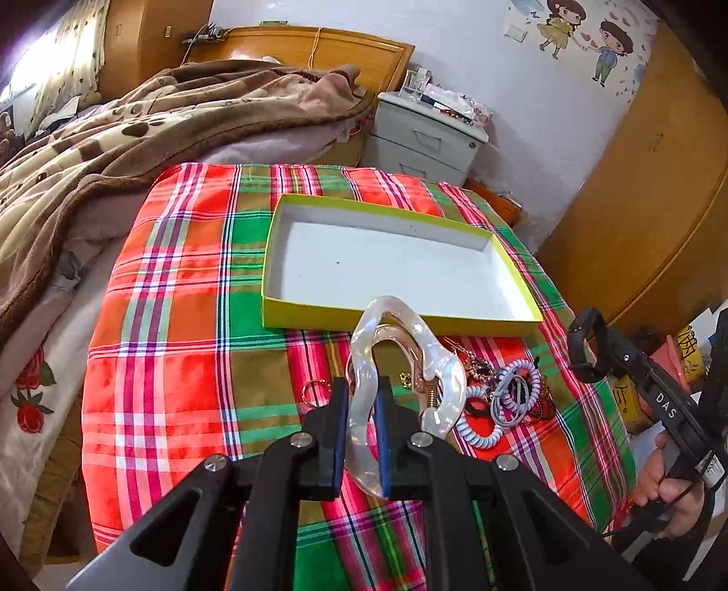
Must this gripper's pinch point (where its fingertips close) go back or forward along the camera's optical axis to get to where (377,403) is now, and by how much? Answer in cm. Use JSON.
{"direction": "back", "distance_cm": 3.1}

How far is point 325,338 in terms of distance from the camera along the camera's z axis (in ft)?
0.71

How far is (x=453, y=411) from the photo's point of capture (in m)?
0.10

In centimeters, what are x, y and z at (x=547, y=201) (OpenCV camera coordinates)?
(97.6, -58.1, 113.3)

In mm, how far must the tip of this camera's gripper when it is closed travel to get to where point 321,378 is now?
73

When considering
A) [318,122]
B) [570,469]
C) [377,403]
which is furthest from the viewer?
[318,122]

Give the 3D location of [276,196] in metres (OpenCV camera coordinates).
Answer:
(-0.103, -0.144, 0.316)

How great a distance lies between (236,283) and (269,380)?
9.3 centimetres

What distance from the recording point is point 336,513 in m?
0.14

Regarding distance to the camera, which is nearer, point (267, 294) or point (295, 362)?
point (295, 362)

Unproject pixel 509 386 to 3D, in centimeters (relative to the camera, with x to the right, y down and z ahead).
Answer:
(13.5, 6.7, 22.0)

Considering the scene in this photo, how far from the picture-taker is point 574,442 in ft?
0.69

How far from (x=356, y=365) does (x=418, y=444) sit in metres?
0.04

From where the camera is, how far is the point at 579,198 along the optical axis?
994 mm

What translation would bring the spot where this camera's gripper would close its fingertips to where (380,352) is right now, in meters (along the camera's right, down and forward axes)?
(0.017, -0.003, 0.092)

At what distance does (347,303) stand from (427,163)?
85.2cm

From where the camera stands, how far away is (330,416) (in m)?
0.09

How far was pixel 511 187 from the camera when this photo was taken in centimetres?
117.8

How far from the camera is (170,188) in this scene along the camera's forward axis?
0.916 feet

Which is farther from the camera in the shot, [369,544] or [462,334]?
[462,334]

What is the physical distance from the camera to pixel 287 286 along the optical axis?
0.24m

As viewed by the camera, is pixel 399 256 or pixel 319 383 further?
pixel 399 256

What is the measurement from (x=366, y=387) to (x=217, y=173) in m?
0.36

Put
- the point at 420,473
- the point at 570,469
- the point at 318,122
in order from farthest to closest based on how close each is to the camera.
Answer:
1. the point at 318,122
2. the point at 570,469
3. the point at 420,473

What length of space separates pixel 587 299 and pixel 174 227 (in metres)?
1.17

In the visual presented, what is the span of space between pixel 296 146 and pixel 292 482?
2.264 feet

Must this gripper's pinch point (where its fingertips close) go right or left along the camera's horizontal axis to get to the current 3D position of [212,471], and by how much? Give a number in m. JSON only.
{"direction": "left", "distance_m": 0.038}
